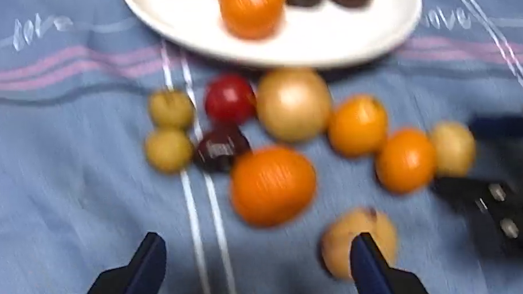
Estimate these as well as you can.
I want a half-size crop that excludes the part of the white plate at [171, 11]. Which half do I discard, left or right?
Left
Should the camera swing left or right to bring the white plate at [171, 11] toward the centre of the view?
Left
